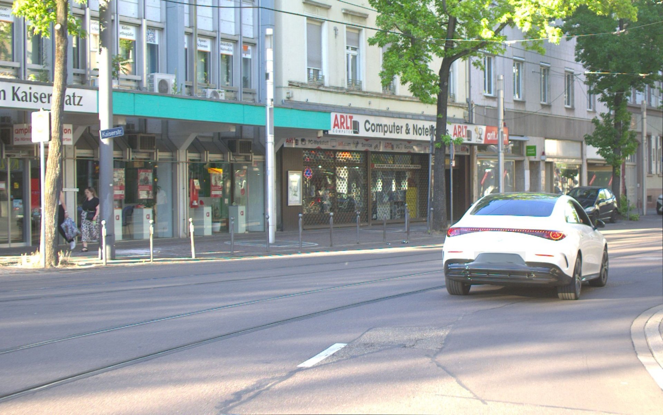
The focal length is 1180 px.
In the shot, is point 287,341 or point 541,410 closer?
point 541,410

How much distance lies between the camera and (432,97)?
129 ft

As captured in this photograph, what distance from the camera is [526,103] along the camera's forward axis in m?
55.7

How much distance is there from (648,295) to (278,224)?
17462 mm

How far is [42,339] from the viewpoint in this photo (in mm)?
11891

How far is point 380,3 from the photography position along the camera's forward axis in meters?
40.2

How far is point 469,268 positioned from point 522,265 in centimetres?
70

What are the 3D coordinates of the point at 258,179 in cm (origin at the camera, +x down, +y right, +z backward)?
(-78, -231, -3863)

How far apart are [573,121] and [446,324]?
48711 mm

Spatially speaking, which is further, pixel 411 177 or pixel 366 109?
pixel 411 177

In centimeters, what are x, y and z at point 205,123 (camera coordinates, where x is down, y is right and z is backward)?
(-232, -364, -3479)

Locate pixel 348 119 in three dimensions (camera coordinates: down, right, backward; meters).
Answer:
(-2.73, 0.65, -38.95)

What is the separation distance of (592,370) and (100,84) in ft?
75.5

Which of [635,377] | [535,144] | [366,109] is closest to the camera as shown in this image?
[635,377]

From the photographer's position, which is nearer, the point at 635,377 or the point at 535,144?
the point at 635,377

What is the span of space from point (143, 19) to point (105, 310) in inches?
805

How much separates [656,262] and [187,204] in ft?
50.6

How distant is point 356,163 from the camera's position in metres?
42.9

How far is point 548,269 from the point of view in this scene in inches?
587

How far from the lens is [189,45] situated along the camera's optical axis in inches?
1381

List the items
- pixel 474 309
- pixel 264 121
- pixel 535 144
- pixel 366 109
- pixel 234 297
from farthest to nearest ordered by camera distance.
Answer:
1. pixel 535 144
2. pixel 366 109
3. pixel 264 121
4. pixel 234 297
5. pixel 474 309

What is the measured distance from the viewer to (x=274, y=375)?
386 inches

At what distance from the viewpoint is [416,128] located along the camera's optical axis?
42.8 metres
